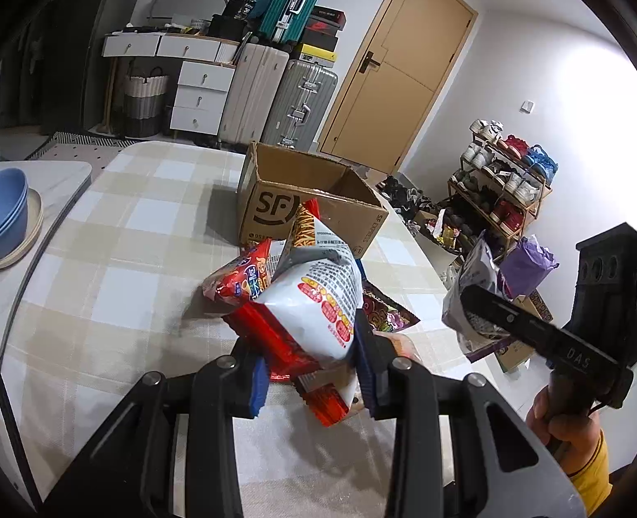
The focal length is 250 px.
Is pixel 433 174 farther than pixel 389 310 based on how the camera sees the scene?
Yes

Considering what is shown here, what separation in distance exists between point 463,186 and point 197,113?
242.3 cm

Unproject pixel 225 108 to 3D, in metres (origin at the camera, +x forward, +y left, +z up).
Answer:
(1.672, 0.742, 1.196)

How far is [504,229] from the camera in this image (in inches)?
64.05

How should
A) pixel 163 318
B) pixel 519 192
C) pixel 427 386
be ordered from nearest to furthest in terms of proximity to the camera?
1. pixel 427 386
2. pixel 163 318
3. pixel 519 192

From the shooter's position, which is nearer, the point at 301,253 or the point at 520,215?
the point at 301,253

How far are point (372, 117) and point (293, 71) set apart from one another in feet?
4.176

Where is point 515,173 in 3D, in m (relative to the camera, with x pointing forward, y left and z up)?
(1.527, -1.616, 0.684)

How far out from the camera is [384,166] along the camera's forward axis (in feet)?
10.064

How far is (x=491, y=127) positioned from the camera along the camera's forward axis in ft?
5.512

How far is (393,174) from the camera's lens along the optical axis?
125.46 inches

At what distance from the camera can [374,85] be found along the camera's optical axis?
2.251m

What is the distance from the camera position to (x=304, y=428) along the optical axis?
0.234 m

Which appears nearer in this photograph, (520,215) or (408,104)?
(520,215)

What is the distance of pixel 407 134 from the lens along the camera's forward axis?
2.785m

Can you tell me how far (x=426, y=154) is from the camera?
289.8cm

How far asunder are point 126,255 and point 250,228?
0.696ft

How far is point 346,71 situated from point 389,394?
9.298ft

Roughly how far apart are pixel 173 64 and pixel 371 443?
2.546 meters

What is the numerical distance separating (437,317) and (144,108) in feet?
7.707

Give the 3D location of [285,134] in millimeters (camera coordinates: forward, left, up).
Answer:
(1947, 278, 1053)

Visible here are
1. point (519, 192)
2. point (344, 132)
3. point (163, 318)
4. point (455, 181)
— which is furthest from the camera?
point (344, 132)

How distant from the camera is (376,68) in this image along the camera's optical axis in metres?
2.107
